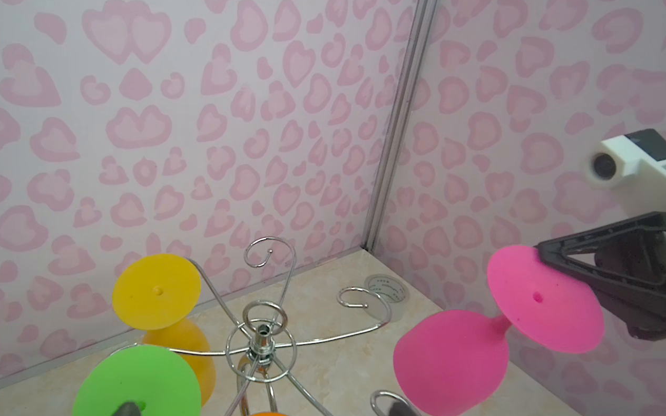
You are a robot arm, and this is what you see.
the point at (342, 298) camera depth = 82 centimetres
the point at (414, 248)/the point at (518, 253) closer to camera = the point at (518, 253)
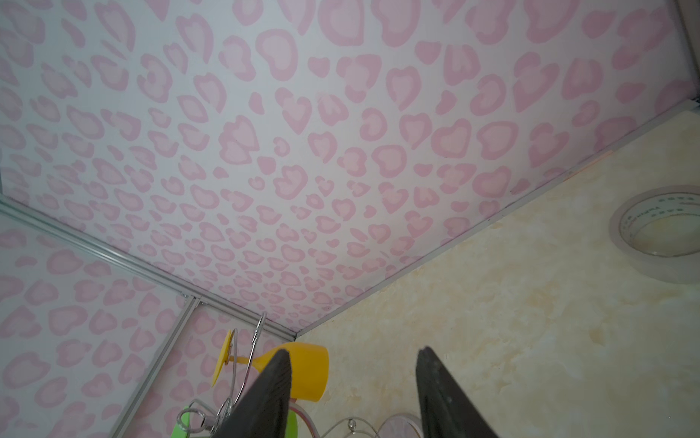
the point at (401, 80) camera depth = 42 centimetres
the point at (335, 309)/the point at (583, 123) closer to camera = the point at (583, 123)
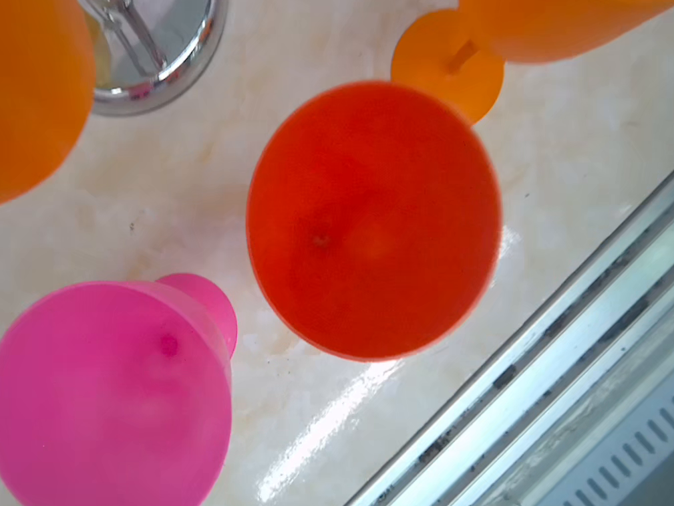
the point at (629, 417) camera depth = 35 centimetres
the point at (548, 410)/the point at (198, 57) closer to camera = the point at (198, 57)
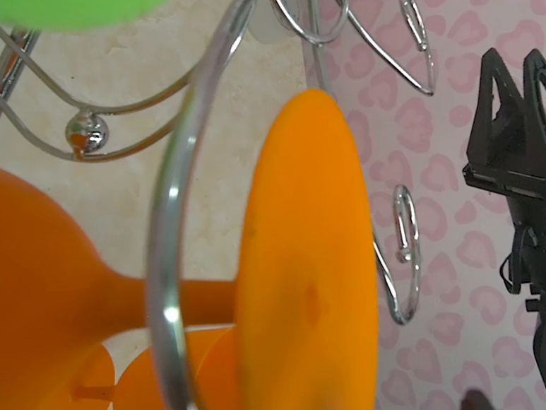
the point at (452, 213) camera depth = 75 centimetres
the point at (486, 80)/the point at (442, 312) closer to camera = the point at (486, 80)
